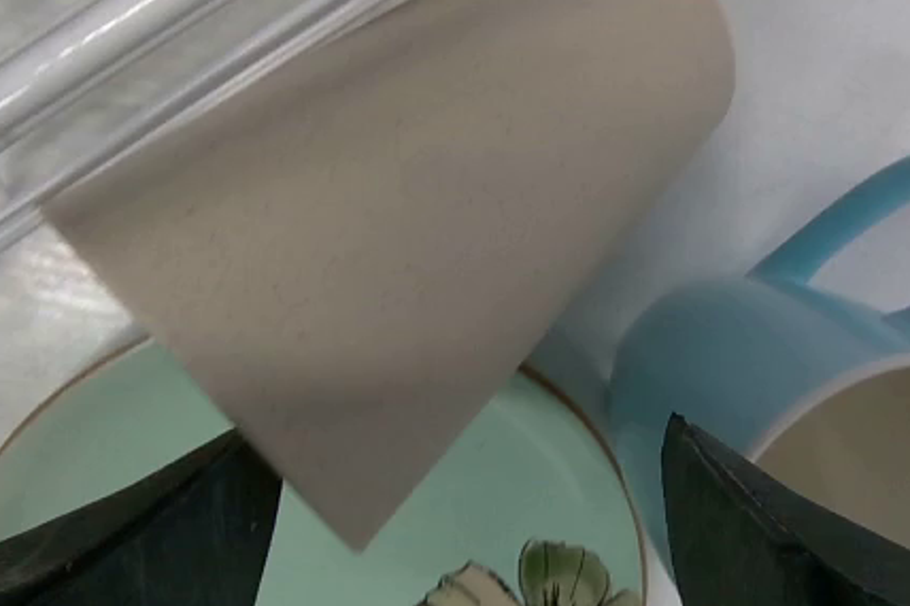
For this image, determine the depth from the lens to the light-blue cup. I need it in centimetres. 22.2
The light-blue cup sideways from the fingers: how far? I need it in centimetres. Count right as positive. +10.5
